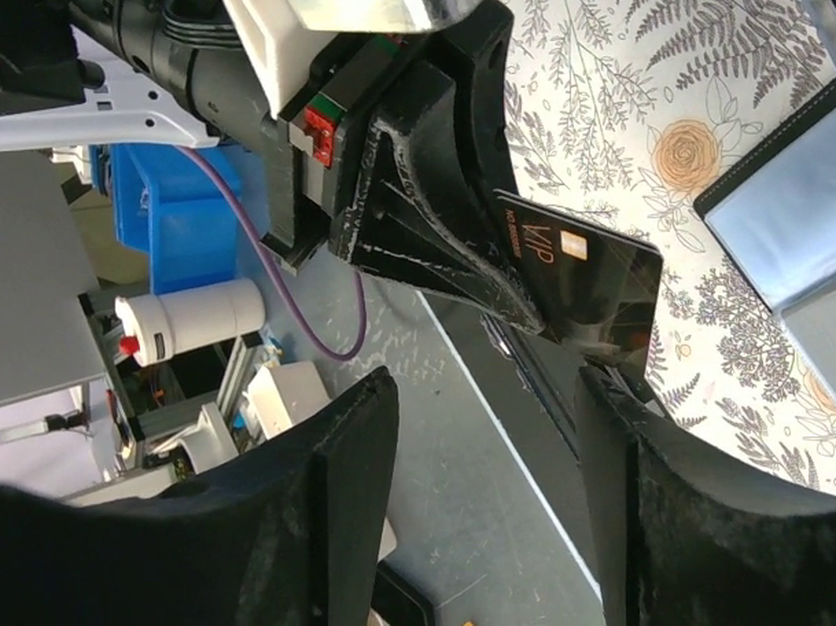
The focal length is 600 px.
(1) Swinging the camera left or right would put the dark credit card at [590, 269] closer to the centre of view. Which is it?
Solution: Right.
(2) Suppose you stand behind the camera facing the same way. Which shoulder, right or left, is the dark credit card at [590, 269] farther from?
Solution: Left.
